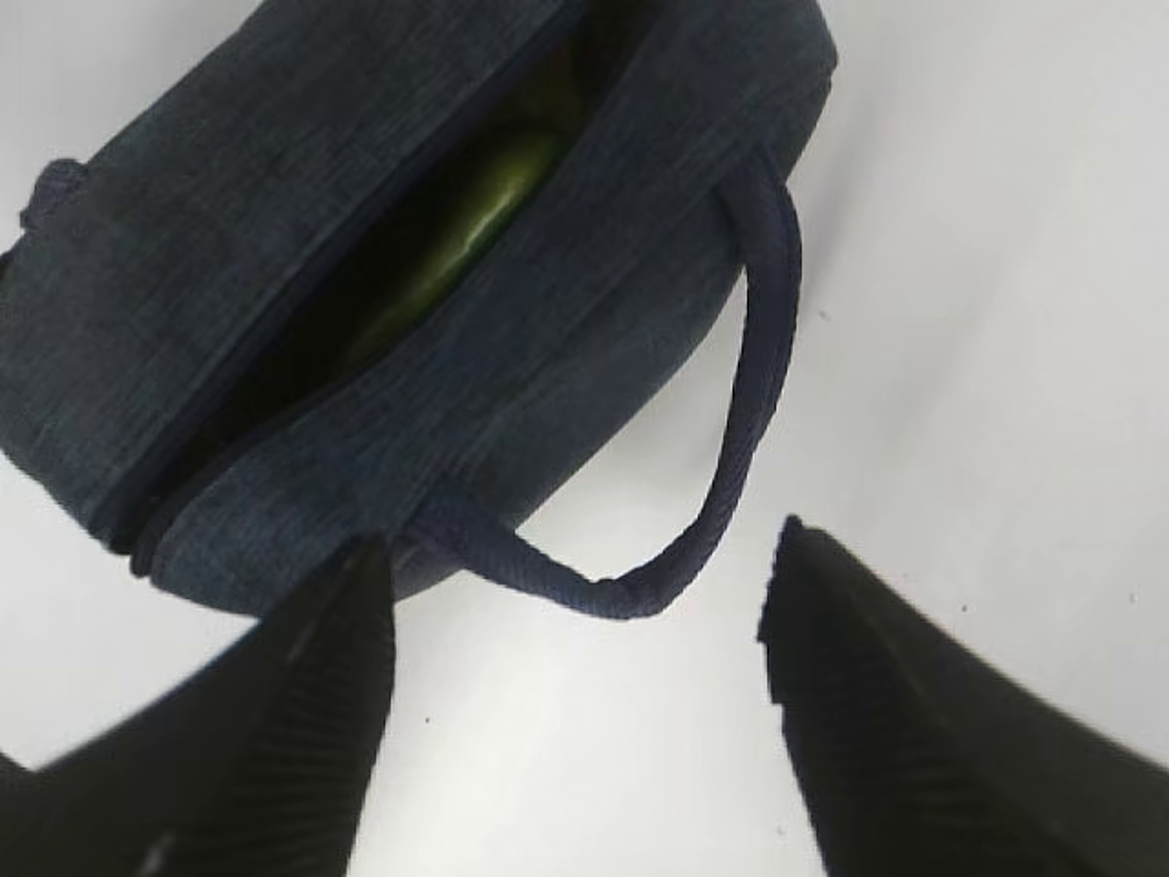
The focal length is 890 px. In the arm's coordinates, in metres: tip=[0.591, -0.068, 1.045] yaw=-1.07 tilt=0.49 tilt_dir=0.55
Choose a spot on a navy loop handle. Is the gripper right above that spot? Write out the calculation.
Navy loop handle: at (461, 530)
Going straight down, the gripper lands at: (584, 504)
Error right in the picture ≈ -0.027 m
Error up in the picture ≈ 0.003 m
Picture right, in the arm's axes = (cos(yaw), sin(yaw)) = (cos(-1.07), sin(-1.07)) = (0.480, -0.877)
Picture up, in the arm's axes = (-sin(yaw), cos(yaw)) = (0.877, 0.480)
Move = error right × picture right + error up × picture up = -0.027 × (0.480, -0.877) + 0.003 × (0.877, 0.480) = (-0.010, 0.025) m
New position = tip + move = (0.591, -0.068) + (-0.010, 0.025) = (0.581, -0.043) m
Length of the move = √((-0.010)² + 0.025²) = 0.027 m
Lined up (within 0.02 m)? 0.027 ≥ 0.02, so no
